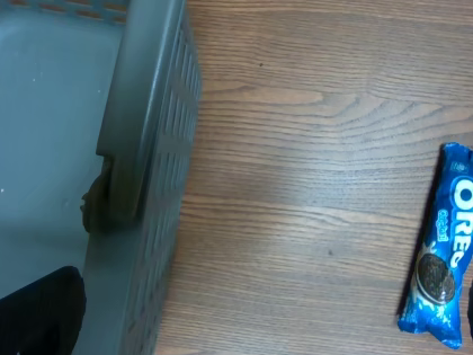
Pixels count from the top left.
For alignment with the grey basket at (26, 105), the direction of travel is left.
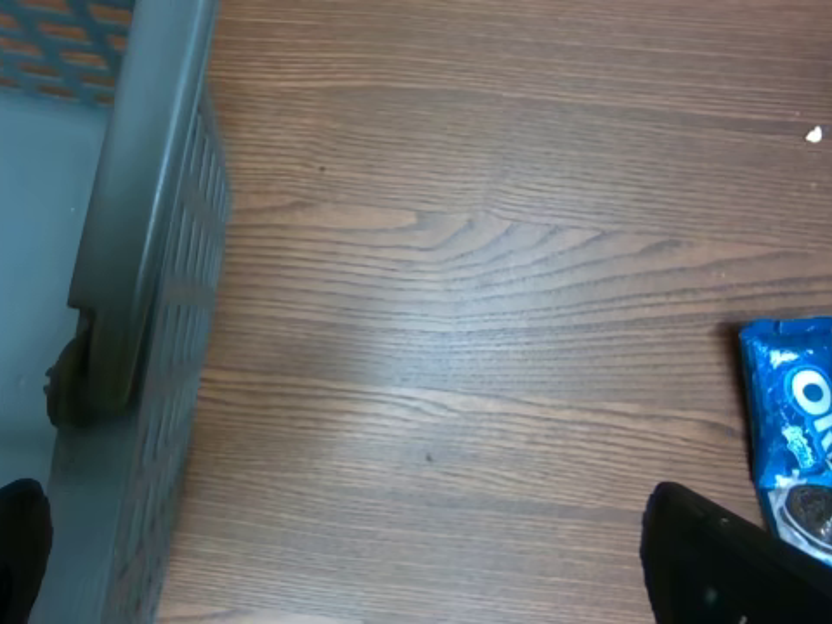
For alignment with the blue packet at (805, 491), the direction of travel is right.
